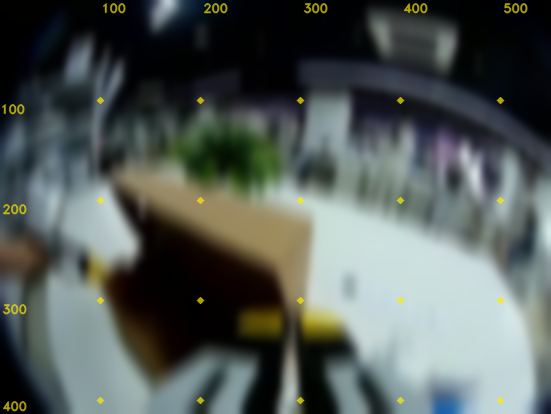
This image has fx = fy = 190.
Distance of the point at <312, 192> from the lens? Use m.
1.005

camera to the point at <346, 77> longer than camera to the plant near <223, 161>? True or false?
True

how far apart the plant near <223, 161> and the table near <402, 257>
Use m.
0.597

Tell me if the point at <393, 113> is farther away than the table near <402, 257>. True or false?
True

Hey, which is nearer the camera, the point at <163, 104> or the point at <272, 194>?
point at <272, 194>

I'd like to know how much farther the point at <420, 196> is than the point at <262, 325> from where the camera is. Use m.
2.164

